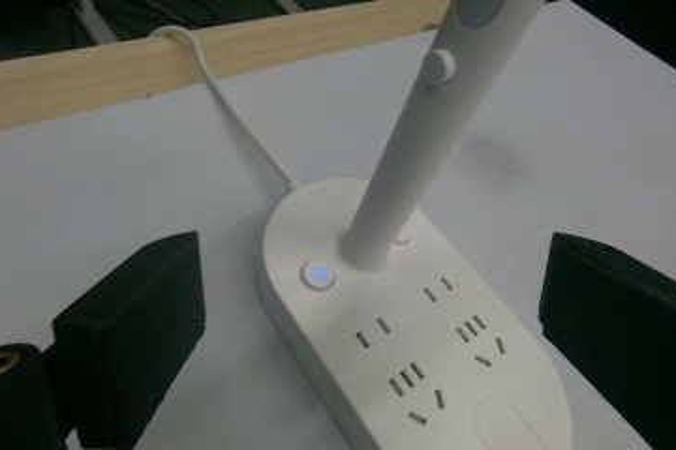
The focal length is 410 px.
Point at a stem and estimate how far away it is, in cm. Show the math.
Location: (415, 141)
Endpoints: (405, 106), (457, 138)
Size in the image = sqrt((457 - 405)^2 + (138 - 106)^2) = 61 px
Real size ≈ 2.0 cm
Depth = focal length * real size / size in the image = 410 * 2.0 / 61 = 13.4 cm
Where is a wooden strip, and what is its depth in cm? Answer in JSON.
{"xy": [124, 64], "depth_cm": 32.1}
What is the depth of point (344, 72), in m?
0.346
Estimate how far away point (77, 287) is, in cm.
19.8
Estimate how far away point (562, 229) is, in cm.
29.7
